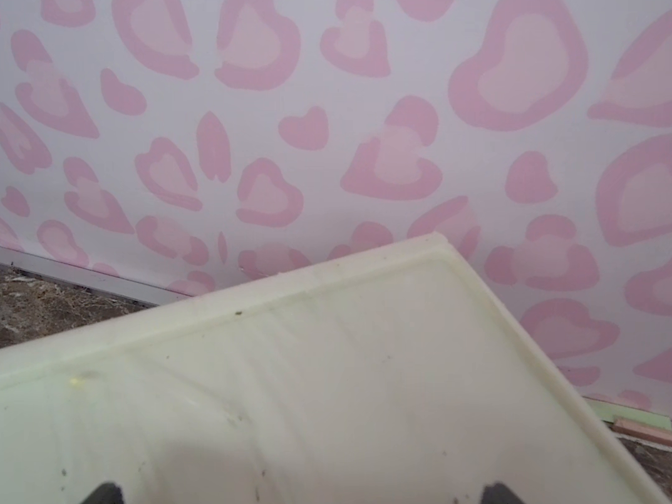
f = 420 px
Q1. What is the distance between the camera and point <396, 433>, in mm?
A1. 137 millimeters.

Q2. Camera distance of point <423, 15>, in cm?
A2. 25.1 centimeters.

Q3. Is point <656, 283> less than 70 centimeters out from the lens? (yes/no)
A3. Yes.

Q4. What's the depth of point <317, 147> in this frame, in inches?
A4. 12.3 inches.

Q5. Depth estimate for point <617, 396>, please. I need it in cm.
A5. 40.2 centimeters.

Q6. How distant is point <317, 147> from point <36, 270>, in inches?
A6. 13.7 inches.

